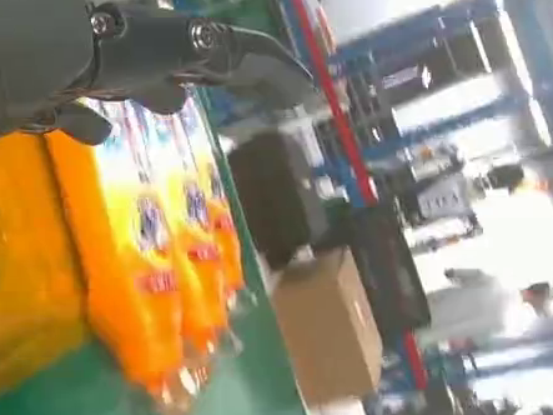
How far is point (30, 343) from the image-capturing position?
34.1 cm

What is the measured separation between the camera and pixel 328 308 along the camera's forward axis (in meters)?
0.927

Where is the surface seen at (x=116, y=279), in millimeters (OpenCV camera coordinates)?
(-118, 53, 385)

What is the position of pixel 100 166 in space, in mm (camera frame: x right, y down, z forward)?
(-130, -30, 386)

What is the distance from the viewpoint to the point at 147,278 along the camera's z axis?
396 mm

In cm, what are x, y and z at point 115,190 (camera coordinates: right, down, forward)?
(-12.0, -1.3, 39.0)

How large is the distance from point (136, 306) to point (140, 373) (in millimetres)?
52

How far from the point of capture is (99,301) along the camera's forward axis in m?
0.388

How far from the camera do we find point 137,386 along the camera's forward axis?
45.3cm

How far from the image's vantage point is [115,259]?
1.261 ft

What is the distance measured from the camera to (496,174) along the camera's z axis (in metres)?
3.780

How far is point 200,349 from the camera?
47.4cm

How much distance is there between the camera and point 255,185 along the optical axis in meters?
0.981
